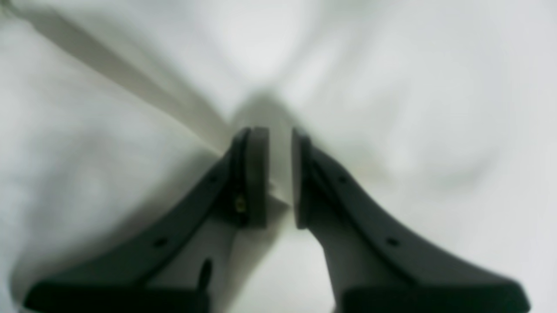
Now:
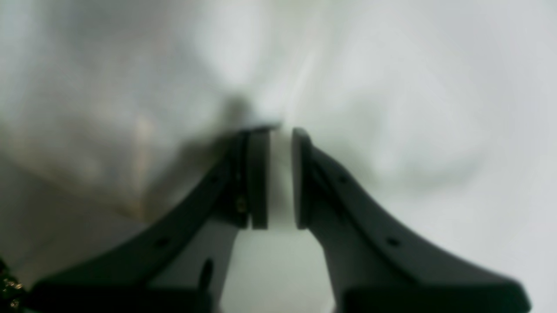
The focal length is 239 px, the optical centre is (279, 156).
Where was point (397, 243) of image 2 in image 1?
on the gripper
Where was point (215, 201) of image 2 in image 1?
on the gripper
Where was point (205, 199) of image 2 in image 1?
on the gripper
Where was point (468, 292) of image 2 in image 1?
on the gripper
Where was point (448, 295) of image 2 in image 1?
on the gripper
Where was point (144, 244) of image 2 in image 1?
on the gripper
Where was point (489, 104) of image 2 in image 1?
hidden
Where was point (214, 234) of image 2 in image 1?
on the gripper
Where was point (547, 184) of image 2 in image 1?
[282, 255]
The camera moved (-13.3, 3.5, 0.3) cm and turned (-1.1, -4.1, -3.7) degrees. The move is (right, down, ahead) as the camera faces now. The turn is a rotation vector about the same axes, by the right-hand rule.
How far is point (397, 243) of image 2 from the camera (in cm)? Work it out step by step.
Same point in image 1: it moves with the camera, so can't triangulate
Depth by eye ≈ 5.7 cm
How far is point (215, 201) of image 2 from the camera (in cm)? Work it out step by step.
Same point in image 1: it moves with the camera, so can't triangulate
Depth by eye ≈ 7.4 cm
